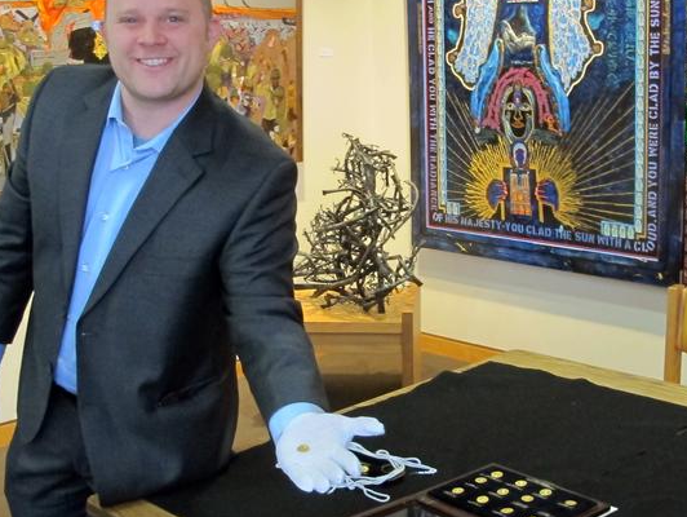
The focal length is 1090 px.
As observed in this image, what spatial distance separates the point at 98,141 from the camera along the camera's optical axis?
1857 millimetres

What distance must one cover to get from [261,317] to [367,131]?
333cm

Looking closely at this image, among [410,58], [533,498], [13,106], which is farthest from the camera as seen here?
[410,58]

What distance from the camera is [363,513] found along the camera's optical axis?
1.55 m

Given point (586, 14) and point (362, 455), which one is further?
point (586, 14)

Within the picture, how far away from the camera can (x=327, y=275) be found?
165 inches

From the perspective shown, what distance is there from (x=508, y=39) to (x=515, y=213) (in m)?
0.69

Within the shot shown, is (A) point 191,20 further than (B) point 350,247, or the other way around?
(B) point 350,247

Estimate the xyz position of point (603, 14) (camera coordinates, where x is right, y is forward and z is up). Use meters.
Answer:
(0.95, 3.96, 0.88)

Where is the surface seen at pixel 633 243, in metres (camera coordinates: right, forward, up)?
(1.06, 4.00, 0.05)

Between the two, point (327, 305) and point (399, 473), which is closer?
point (399, 473)

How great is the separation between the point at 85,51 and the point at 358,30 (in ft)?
4.74

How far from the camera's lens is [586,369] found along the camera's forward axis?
7.50 ft

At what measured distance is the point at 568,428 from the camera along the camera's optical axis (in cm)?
192

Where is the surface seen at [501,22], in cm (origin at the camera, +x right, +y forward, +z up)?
(62, 430, 93)

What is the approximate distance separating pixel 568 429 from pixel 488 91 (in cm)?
267

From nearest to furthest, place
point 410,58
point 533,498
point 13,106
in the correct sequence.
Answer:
point 533,498 → point 13,106 → point 410,58

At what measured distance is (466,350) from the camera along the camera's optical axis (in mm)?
4774

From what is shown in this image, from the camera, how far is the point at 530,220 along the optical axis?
435 cm

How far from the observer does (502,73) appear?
14.2 feet

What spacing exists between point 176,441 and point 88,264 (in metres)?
0.34

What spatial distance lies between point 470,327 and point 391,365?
0.38 m

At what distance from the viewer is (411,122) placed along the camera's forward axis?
471cm
